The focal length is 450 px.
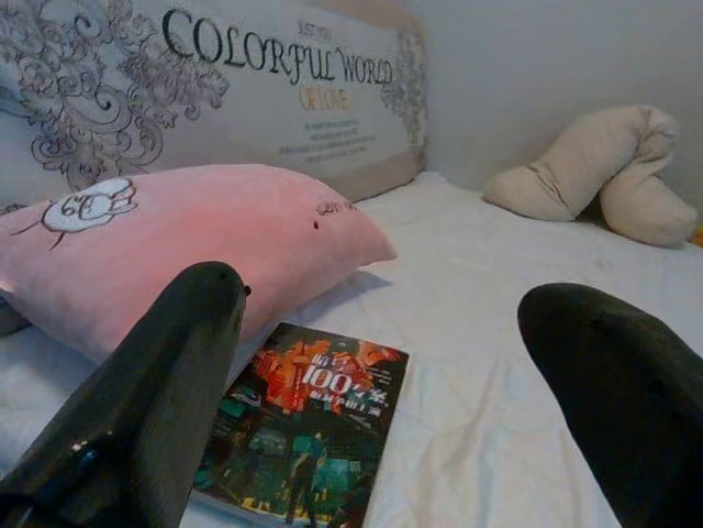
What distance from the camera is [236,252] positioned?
1.276 feet

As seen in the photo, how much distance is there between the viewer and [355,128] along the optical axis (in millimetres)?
980

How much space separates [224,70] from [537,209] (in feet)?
2.649

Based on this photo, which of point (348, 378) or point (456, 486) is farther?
point (348, 378)

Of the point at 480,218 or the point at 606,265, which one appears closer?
the point at 606,265

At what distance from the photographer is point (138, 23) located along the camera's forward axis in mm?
536

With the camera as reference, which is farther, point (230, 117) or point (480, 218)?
point (480, 218)

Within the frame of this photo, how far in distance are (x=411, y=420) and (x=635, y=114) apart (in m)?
1.002

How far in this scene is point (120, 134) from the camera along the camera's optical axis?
52.5 centimetres

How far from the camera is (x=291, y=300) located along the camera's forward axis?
439 mm

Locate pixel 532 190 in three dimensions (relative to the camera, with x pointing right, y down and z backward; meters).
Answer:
(0.455, -0.174, -1.117)

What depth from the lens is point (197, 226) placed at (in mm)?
393

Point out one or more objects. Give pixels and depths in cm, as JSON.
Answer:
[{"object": "beige plush toy", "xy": [593, 175], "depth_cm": 107.9}]

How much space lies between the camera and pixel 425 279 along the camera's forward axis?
683 mm

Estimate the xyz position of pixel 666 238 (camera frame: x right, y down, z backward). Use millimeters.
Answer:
(726, -50, -1019)

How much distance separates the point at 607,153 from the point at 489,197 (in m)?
0.292

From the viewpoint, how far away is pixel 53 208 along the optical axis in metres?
0.390

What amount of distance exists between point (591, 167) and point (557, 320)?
1.149m
